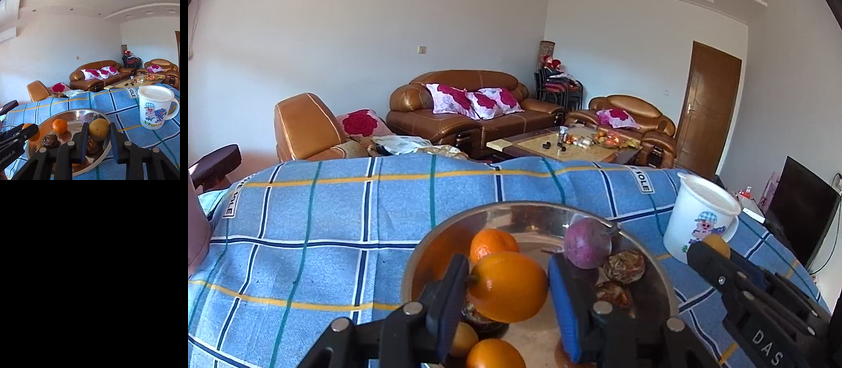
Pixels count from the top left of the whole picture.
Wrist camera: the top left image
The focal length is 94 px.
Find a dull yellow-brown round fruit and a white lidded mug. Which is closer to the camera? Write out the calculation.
Dull yellow-brown round fruit: at (99, 129), depth ≈ 10.4 cm
White lidded mug: at (156, 107), depth ≈ 17.9 cm
Depths: 10.4 < 17.9
Answer: dull yellow-brown round fruit
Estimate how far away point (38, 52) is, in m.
1.857
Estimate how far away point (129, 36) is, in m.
3.431
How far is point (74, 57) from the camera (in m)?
2.584
